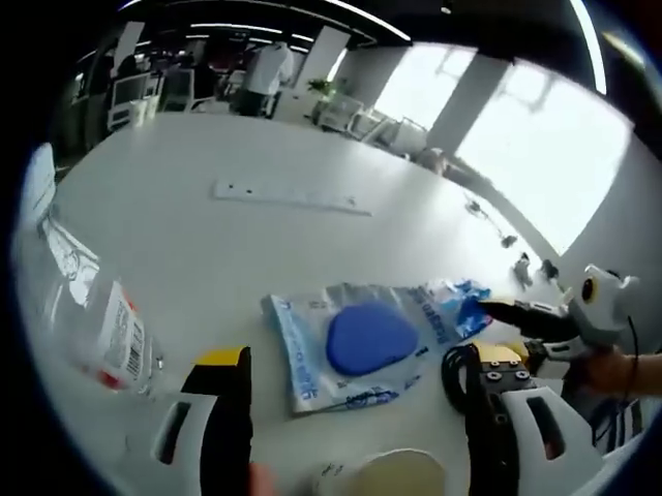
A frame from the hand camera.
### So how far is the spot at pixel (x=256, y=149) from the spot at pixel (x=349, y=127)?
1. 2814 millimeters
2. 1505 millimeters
1

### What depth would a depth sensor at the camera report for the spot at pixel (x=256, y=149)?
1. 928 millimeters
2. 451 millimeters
2

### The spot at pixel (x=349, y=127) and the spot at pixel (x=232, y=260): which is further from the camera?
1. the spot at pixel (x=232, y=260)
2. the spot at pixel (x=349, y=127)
2

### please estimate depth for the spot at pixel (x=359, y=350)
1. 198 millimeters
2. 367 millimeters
1

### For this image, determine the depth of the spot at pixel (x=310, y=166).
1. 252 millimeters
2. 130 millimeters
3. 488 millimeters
3

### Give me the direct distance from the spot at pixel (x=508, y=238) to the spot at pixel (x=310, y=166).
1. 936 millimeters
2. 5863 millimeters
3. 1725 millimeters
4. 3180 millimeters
1

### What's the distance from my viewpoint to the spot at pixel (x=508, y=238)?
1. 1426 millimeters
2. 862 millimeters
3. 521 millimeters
2

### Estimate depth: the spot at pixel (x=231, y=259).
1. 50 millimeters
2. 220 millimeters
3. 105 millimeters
2

